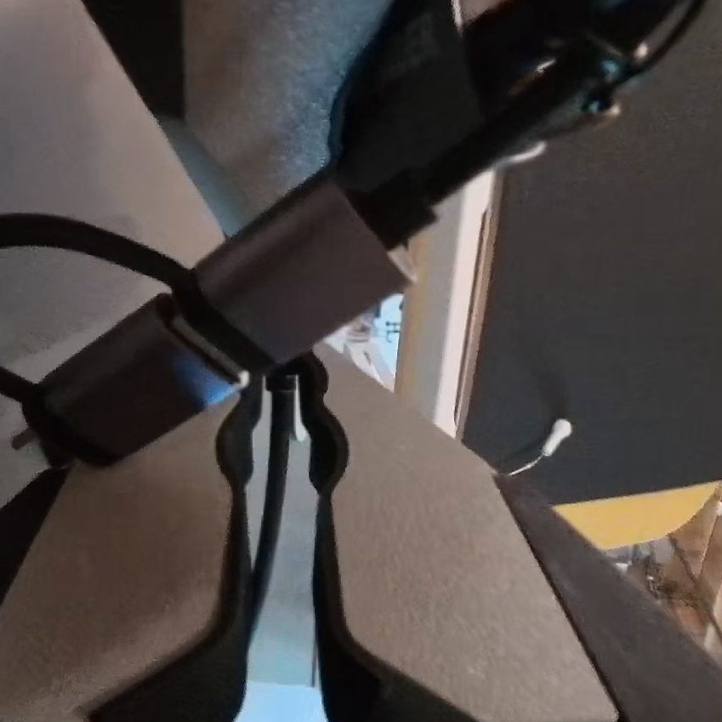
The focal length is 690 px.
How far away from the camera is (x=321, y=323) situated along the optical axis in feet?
0.251

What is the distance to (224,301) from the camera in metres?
0.074

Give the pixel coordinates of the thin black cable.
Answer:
(276, 482)

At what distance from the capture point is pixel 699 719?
67 millimetres

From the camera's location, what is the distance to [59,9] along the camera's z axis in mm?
147

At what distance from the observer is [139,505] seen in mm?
85

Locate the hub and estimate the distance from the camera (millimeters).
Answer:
(289, 288), 73 millimeters

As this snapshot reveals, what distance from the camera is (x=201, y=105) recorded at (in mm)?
74

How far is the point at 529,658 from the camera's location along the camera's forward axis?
7.1 centimetres
